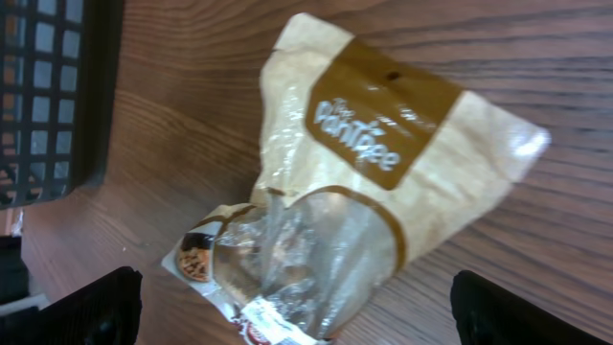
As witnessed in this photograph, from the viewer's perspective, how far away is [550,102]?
0.469 ft

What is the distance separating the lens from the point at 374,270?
0.17m

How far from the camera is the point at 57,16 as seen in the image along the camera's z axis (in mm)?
312

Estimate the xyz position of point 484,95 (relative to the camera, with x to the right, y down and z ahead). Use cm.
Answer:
(9.3, -3.9, 15.8)

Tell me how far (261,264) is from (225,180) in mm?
94

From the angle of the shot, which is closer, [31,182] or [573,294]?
[573,294]

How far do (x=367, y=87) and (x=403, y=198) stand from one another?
0.06 metres

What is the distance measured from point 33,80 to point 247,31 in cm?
23.7

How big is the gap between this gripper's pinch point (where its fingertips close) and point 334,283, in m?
0.09

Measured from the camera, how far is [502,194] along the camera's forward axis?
0.15m

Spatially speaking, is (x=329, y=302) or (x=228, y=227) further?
(x=228, y=227)

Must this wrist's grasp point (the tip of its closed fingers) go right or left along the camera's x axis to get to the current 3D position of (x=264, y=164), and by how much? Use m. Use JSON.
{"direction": "left", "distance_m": 0.025}

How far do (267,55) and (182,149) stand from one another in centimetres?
13.6

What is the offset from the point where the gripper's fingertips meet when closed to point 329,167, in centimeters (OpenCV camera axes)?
(1.5, -3.7, 7.8)

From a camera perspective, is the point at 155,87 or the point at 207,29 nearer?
the point at 207,29

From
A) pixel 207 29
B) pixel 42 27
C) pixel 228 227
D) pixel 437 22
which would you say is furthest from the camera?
pixel 42 27

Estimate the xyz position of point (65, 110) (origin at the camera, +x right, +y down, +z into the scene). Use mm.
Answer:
(-267, -68, 344)

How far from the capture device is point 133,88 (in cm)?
36.2

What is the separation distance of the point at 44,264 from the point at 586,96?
0.79m

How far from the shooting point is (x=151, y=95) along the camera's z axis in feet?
1.11

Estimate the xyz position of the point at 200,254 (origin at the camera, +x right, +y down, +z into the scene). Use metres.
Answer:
(-0.078, 0.063, 0.233)

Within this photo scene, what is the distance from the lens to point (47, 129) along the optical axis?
33.6 centimetres

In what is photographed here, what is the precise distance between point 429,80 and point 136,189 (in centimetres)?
34.2

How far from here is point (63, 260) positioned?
1.715 ft

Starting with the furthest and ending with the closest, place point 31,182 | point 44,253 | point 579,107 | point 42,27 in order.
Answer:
1. point 44,253
2. point 31,182
3. point 42,27
4. point 579,107

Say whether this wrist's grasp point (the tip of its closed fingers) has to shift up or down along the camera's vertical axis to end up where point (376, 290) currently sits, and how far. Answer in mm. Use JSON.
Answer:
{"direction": "down", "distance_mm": 41}

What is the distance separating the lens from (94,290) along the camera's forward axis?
0.249 ft
